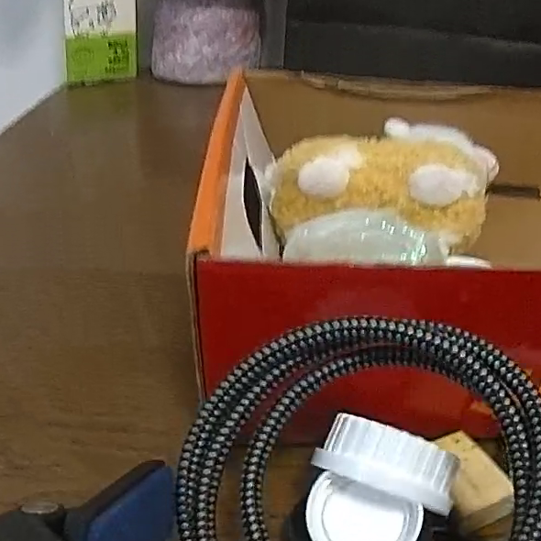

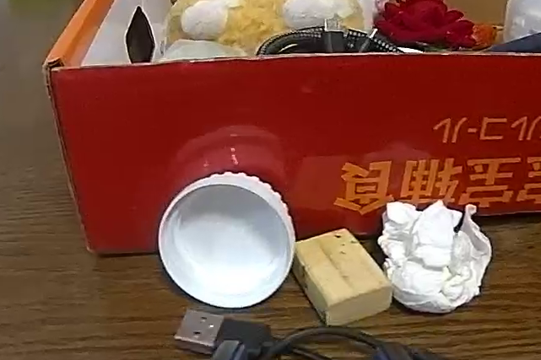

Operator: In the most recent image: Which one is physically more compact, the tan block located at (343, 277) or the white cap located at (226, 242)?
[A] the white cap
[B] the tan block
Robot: [B]
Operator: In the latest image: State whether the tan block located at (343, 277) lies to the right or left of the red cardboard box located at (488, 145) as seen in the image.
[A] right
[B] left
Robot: [B]
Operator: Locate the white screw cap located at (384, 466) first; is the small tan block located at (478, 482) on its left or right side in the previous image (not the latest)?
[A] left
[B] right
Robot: [B]
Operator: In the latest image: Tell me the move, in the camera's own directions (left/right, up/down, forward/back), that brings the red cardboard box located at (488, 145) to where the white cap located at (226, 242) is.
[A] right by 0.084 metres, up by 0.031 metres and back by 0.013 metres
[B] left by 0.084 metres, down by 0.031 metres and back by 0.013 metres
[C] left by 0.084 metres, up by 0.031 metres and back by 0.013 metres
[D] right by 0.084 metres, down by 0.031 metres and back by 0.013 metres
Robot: [B]
